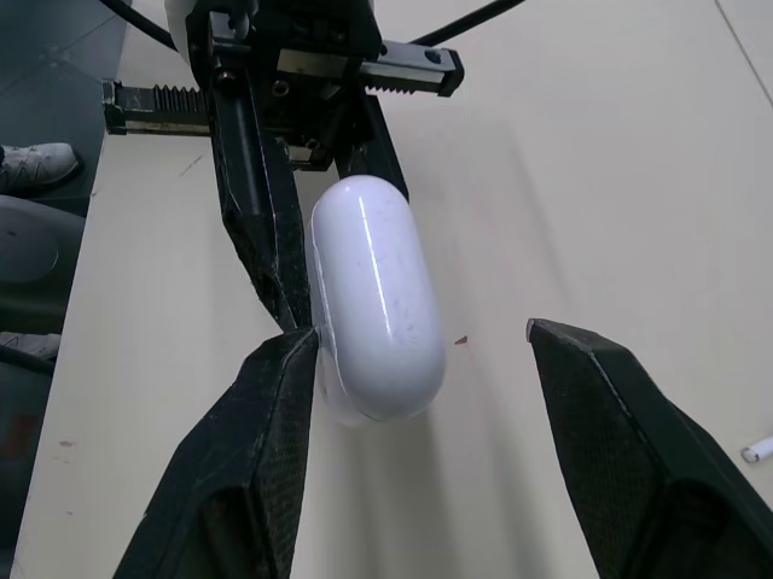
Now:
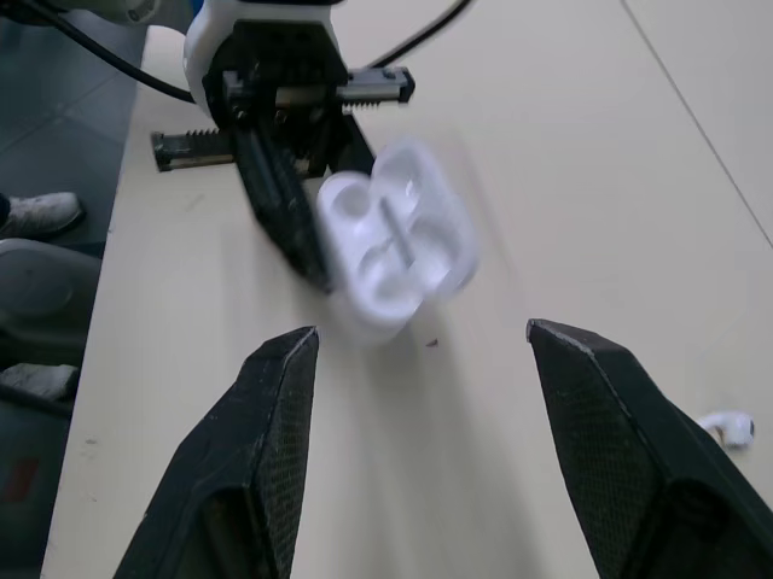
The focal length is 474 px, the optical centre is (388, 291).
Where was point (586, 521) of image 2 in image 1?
on the gripper
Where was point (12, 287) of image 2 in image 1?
out of view
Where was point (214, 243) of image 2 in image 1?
[208, 214]
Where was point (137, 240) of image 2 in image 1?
[121, 208]
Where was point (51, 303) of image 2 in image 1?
[36, 267]
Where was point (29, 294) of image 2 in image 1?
[11, 258]
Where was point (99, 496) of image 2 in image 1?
[75, 499]
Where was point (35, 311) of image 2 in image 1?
[18, 276]
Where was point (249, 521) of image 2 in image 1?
on the gripper
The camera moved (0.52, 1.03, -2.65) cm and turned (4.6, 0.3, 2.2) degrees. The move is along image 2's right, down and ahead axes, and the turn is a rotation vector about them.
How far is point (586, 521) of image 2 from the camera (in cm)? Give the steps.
Same point in image 1: it moves with the camera, so can't triangulate
Depth ≈ 7.7 cm
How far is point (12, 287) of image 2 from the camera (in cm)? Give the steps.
Same point in image 1: out of view, so can't triangulate
Depth ≈ 33.2 cm
